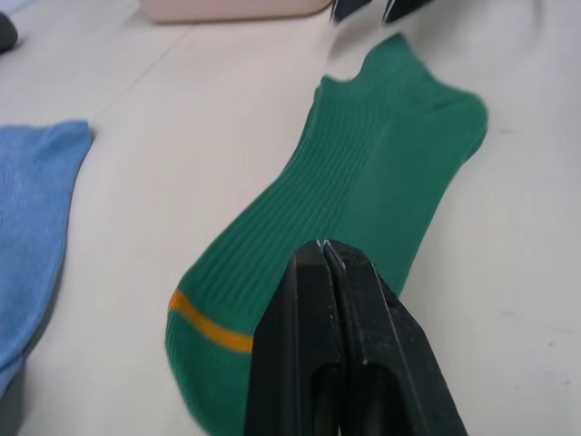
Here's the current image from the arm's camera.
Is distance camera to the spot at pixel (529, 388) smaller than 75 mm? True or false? False
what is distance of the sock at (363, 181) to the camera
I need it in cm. 16.3 cm
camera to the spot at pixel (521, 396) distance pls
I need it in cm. 10.9 cm
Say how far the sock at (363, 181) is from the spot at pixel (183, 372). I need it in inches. 4.2 in
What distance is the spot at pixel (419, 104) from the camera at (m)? 0.201 m
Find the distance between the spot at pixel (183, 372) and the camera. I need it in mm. 114 mm
